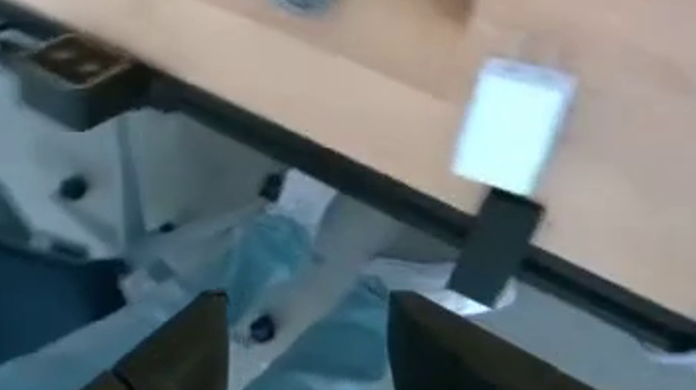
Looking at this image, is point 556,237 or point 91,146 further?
point 91,146

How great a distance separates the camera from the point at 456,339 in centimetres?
8.7

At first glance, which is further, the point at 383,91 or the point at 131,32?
the point at 131,32

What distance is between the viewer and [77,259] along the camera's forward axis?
3.397ft

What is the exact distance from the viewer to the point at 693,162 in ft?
0.854

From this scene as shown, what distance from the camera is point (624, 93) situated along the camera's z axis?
0.258 m

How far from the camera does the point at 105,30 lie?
33.3cm

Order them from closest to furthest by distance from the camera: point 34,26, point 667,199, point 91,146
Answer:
1. point 667,199
2. point 34,26
3. point 91,146

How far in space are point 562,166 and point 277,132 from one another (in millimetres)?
131

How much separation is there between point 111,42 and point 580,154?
238mm

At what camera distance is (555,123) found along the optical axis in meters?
0.250

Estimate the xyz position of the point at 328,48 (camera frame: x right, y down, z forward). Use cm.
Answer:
(-1.0, -6.6, 29.2)

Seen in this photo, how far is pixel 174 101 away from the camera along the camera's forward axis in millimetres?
338

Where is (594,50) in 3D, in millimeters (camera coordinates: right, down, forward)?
(89, -54, 255)

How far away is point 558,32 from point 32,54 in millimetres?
245

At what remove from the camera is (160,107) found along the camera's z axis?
34.2 cm

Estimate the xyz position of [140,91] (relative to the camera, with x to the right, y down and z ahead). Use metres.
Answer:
(-0.112, -0.056, 0.335)

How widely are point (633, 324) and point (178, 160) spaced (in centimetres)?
119.8

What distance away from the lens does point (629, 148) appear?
266mm

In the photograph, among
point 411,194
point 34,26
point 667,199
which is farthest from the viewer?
point 34,26

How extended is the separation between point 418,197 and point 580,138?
0.073 m

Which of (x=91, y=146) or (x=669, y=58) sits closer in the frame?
(x=669, y=58)
